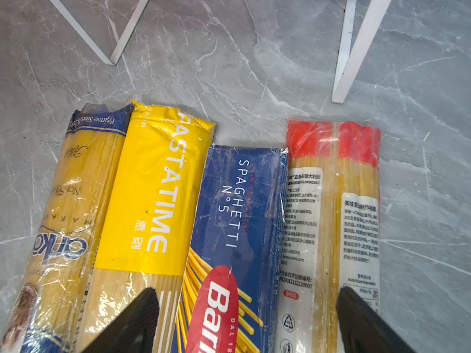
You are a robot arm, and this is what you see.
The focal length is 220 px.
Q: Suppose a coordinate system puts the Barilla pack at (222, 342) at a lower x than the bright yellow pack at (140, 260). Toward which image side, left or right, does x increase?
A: left
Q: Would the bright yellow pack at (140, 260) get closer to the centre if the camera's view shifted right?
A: no
